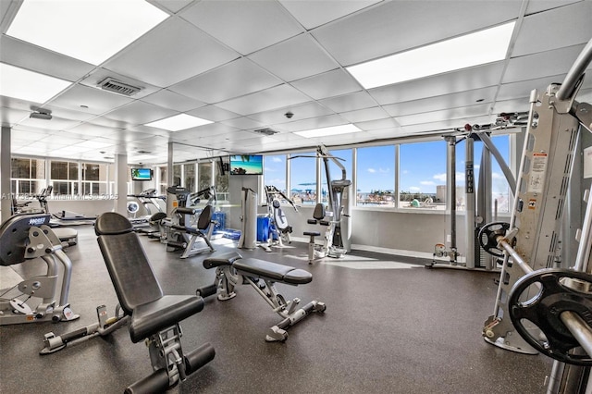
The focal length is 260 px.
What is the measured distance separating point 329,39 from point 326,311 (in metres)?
2.61

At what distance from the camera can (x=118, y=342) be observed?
2.20 metres

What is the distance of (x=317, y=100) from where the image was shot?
3.56 metres

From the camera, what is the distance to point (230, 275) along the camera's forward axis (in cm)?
311

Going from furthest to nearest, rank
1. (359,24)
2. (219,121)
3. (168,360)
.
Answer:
(219,121) > (359,24) > (168,360)

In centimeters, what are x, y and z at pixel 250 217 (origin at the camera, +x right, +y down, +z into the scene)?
(-104, 47, 599)

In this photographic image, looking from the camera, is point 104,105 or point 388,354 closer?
point 388,354

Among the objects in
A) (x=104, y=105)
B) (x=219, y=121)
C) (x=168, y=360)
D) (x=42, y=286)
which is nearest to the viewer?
(x=168, y=360)

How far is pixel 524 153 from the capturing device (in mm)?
2145

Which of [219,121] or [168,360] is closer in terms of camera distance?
[168,360]

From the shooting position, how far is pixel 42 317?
2.52m

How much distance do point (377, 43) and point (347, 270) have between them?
3.35m

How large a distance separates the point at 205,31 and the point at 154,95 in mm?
1746

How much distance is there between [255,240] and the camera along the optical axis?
20.5ft

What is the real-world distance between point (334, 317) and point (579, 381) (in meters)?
1.94

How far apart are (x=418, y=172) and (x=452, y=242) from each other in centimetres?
172

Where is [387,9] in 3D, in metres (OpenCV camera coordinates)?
(0.63, -1.29, 1.81)

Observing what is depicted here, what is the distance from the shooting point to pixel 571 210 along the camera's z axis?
3689 mm

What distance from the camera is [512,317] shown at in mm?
838

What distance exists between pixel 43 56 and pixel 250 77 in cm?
189

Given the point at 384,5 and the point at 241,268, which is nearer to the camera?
the point at 384,5

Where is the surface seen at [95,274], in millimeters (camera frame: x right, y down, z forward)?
(-3049, 1176, 4012)

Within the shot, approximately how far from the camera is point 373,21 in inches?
76.5
